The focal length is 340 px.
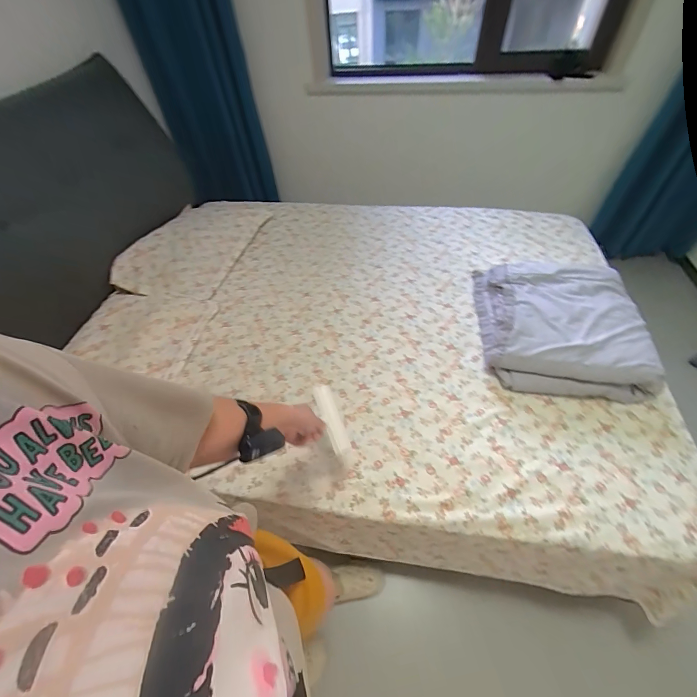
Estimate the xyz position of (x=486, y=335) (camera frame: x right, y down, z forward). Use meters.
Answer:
(0.468, -0.045, 1.142)

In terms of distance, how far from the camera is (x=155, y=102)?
175.1 cm

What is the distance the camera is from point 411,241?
1.478 m

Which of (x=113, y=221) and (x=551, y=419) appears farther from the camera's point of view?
(x=113, y=221)

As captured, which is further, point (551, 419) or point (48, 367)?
point (551, 419)

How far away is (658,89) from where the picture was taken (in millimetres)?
1643

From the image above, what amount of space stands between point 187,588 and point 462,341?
108.9 centimetres

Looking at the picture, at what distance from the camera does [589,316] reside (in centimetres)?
103.7

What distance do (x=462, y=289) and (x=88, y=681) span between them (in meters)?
1.324

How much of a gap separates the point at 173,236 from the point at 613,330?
5.272 feet

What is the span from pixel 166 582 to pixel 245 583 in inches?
2.55

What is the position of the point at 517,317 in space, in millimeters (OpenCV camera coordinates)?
(521, -97, 1039)

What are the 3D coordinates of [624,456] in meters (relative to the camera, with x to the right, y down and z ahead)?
(0.730, 0.287, 0.888)

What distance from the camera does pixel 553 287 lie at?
3.741 feet

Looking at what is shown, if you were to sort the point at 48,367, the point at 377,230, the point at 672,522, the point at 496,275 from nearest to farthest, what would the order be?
the point at 48,367, the point at 672,522, the point at 496,275, the point at 377,230

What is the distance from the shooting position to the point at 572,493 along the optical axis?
841 millimetres

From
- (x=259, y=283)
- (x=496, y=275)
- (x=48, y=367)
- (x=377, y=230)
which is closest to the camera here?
(x=48, y=367)

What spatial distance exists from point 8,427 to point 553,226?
1777 millimetres

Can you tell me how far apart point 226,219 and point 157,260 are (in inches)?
13.10

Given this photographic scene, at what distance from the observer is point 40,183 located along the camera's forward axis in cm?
131.1

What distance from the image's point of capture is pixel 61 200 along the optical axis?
134.1 centimetres

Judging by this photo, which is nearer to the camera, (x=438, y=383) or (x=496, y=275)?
(x=438, y=383)

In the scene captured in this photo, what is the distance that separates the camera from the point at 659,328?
176.1 cm
